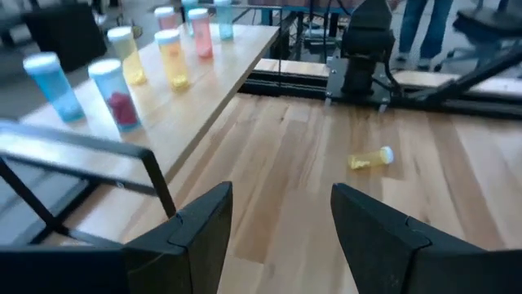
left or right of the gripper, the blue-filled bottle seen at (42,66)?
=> left
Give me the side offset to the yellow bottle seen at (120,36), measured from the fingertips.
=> left by 17.0 centimetres
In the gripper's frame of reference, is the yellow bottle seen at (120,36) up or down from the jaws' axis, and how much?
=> up by 7.4 centimetres
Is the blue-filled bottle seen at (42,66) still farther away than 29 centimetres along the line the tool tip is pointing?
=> no
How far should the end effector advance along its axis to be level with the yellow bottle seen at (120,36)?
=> 22.0 centimetres
